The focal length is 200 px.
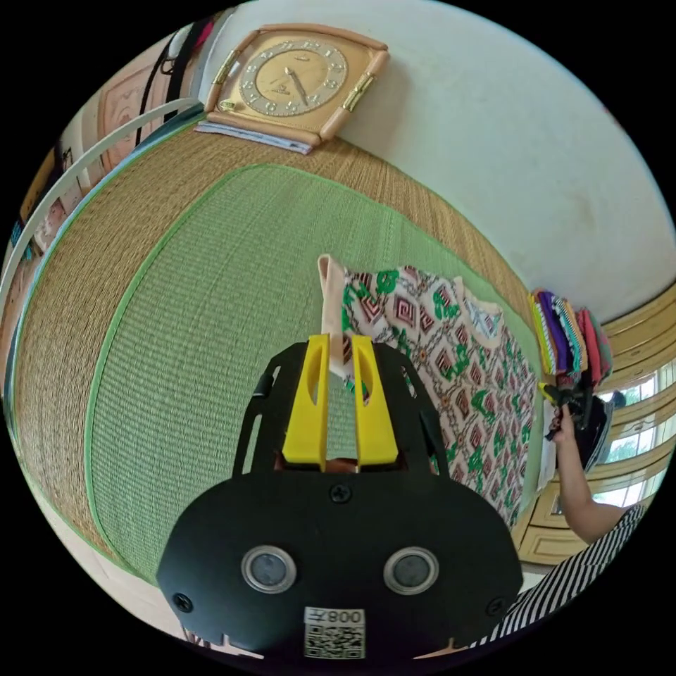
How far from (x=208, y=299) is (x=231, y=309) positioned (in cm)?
3.2

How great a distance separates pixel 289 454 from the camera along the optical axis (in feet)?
0.20

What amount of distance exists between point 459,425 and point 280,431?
33.3 cm

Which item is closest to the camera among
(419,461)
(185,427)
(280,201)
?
(419,461)

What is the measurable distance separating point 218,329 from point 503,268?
2.972ft

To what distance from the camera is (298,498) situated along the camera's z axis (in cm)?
4.6

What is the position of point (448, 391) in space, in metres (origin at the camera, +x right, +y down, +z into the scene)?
(0.177, 0.076, 0.295)

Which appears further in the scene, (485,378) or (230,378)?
(485,378)

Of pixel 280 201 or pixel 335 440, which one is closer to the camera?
pixel 335 440

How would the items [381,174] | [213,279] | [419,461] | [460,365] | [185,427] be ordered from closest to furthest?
1. [419,461]
2. [185,427]
3. [213,279]
4. [460,365]
5. [381,174]

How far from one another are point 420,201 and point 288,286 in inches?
19.11

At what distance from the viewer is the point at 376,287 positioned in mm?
281

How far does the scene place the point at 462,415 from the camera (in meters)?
0.30

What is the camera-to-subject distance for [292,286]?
23.8 centimetres

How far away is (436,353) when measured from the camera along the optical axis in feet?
0.99

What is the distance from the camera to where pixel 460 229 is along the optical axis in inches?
19.49

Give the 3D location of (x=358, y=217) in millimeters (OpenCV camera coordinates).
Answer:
(33, -233, 318)

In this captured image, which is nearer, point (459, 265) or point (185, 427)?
point (185, 427)

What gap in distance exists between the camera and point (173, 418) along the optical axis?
0.500 feet

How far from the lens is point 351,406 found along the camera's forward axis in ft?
0.75

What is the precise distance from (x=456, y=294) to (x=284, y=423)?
0.41m

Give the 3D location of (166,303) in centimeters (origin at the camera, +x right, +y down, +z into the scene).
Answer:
(-20.1, -4.9, 17.3)

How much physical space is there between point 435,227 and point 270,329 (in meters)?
0.48
